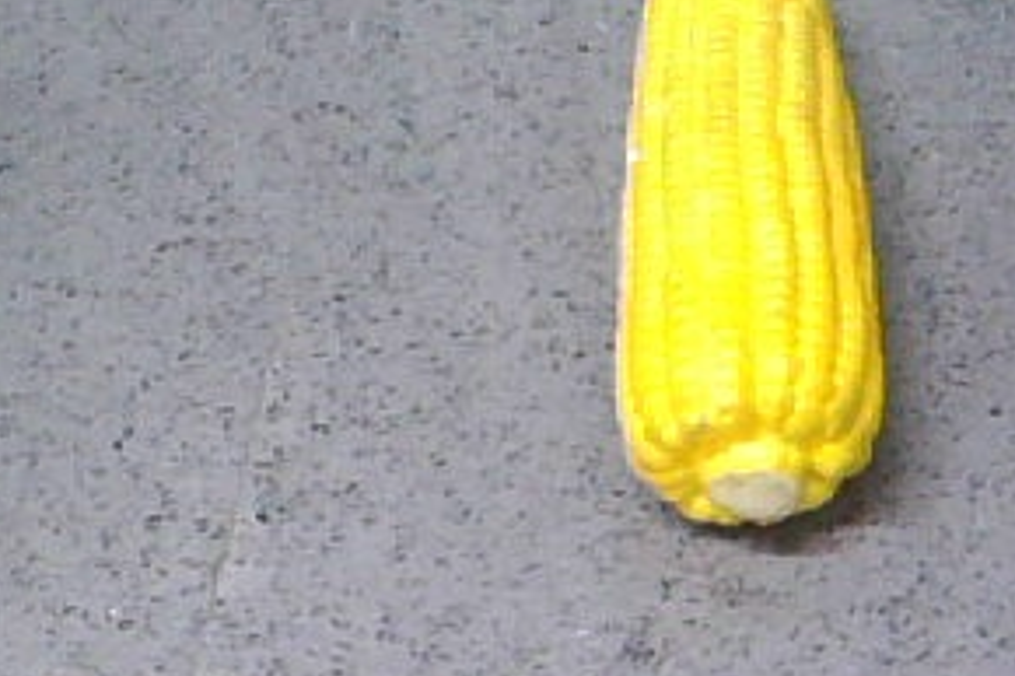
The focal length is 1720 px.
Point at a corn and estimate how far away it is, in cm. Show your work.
Location: (750, 373)
Edges: (624, 203), (866, 203)
Apparent span = 866 - 624 = 242 px
Physical span ~ 4.8 cm
Depth = focal length * physical span / apparent span = 1720 * 4.8 / 242 = 34.1 cm
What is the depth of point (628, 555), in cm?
33.9
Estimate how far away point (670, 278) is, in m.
0.33
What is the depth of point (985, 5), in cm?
43.3
